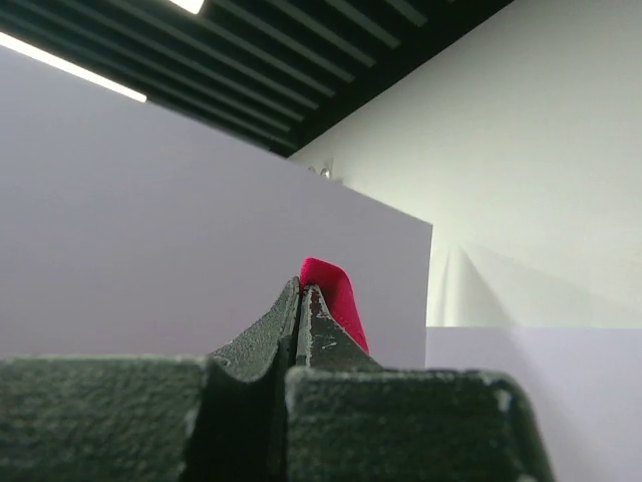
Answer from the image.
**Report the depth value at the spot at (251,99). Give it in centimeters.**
Approx. 261.8 cm

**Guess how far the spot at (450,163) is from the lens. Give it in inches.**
Approx. 57.7 in

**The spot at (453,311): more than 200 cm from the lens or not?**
No

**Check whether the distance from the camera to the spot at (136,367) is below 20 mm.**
No

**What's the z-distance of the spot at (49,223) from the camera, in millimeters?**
Approx. 680 mm

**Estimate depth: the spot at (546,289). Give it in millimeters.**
Approx. 1004 mm

